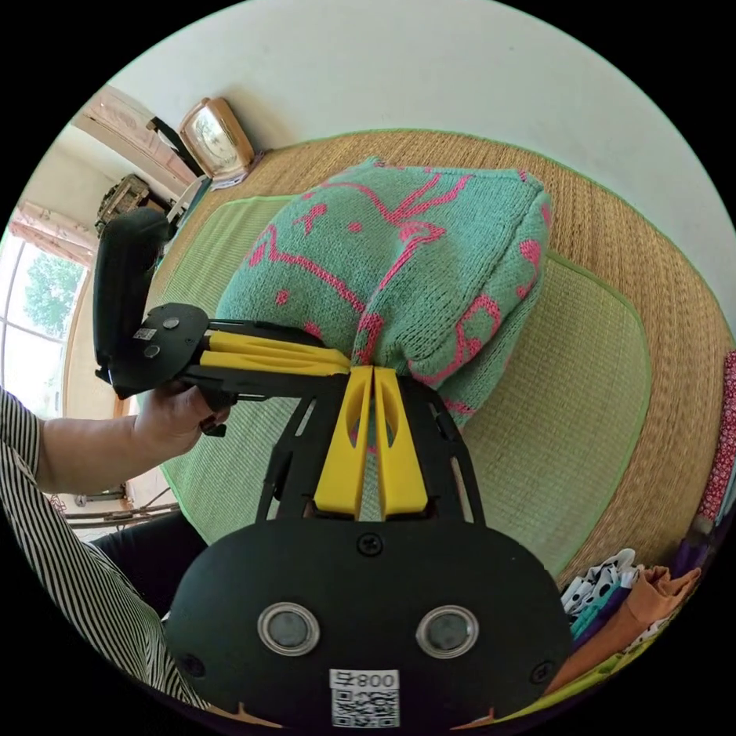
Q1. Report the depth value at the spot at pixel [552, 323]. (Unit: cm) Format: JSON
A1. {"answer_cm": 17.9}

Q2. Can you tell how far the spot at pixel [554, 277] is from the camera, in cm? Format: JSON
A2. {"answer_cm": 18.2}

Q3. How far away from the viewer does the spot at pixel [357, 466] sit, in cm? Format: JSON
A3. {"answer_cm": 6.8}

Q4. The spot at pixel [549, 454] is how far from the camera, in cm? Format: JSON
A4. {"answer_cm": 16.0}

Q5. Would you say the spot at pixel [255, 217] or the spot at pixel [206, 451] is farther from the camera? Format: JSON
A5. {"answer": "spot at pixel [255, 217]"}

